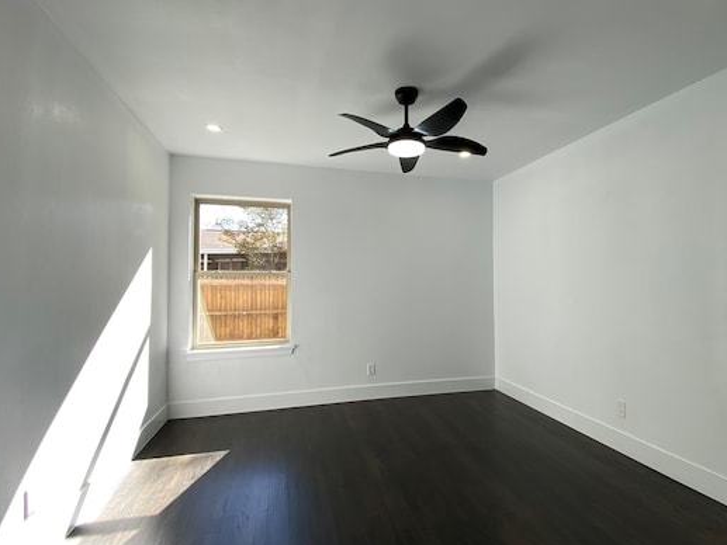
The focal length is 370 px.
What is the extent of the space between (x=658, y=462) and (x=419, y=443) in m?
1.68

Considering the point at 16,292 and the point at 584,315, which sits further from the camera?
the point at 584,315

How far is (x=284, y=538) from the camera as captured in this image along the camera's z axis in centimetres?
195

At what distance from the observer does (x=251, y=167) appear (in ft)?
12.8

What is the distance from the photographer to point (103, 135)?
7.72 ft

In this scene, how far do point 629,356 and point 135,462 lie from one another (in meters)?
3.77

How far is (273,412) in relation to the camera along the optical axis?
382 centimetres

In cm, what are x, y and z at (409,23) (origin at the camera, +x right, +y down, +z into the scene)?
(23, -119, 173)

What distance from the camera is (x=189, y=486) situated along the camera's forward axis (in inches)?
98.6

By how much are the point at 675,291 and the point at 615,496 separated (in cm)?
137

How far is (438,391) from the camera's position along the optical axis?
425cm

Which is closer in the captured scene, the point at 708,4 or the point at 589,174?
the point at 708,4

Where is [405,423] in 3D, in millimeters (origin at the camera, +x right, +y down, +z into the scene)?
(405, 1394, 3397)

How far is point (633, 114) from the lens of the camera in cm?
258

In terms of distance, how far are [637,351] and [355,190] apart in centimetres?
302

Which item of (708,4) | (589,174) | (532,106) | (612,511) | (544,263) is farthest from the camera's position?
(544,263)

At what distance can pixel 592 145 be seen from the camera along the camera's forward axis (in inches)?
117

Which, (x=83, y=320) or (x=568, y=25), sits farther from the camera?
(x=83, y=320)

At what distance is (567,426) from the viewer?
323 centimetres

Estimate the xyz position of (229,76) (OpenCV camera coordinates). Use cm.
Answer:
(-79, -118, 226)

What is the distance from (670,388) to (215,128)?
3858 millimetres

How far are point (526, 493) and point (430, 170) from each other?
123 inches

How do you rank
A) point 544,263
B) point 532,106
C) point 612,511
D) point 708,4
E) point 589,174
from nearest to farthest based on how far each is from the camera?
point 708,4 < point 612,511 < point 532,106 < point 589,174 < point 544,263
